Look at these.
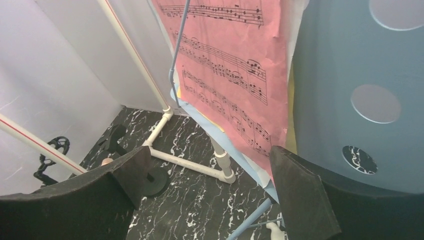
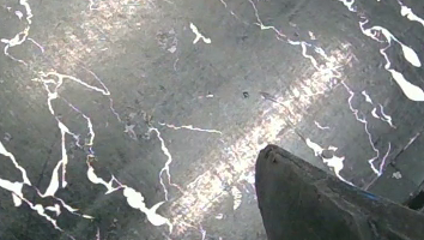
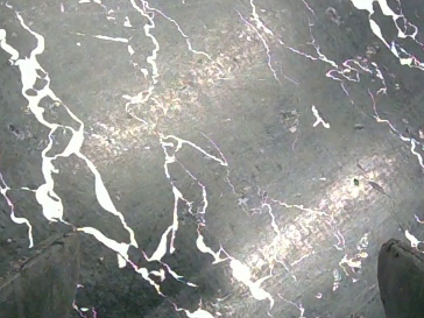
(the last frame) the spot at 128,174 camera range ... 0.282 metres
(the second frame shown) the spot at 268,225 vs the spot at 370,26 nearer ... the spot at 268,225
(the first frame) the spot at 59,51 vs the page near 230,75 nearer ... the page near 230,75
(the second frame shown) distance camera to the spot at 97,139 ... 0.291 metres
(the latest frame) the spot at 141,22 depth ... 0.292 metres
